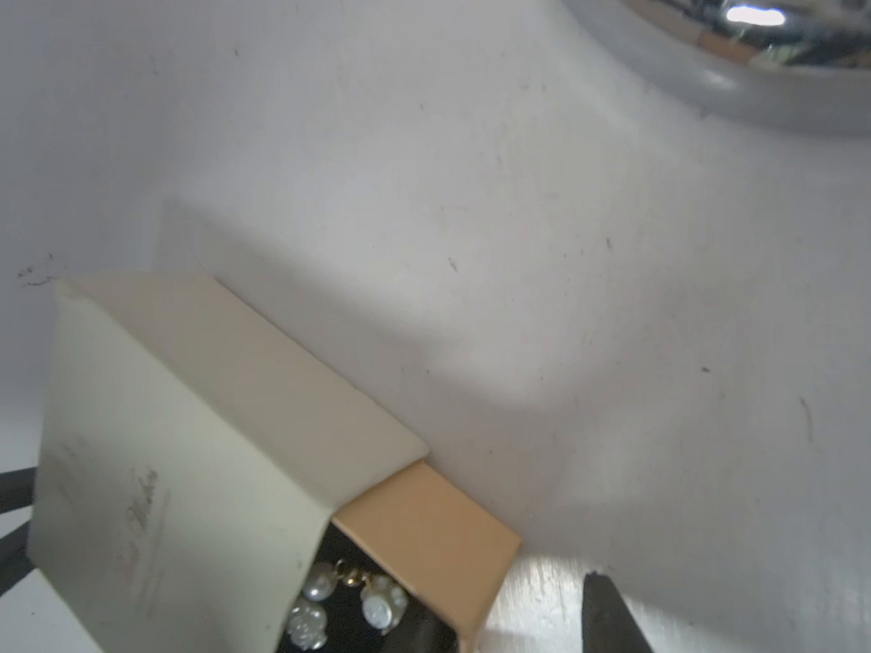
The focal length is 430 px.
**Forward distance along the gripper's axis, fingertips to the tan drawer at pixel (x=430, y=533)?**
Close to 0.6 cm.

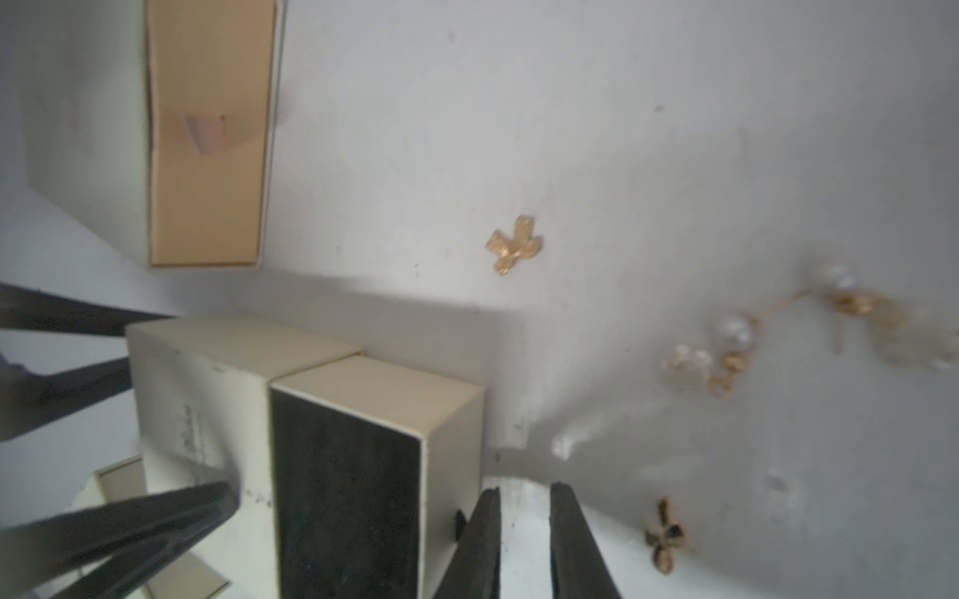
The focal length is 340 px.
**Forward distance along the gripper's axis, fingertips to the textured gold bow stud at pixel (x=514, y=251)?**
Close to 3.1 cm.

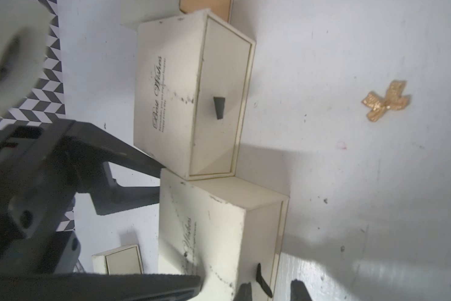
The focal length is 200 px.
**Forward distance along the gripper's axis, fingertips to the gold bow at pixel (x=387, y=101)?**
Close to 2.4 cm.

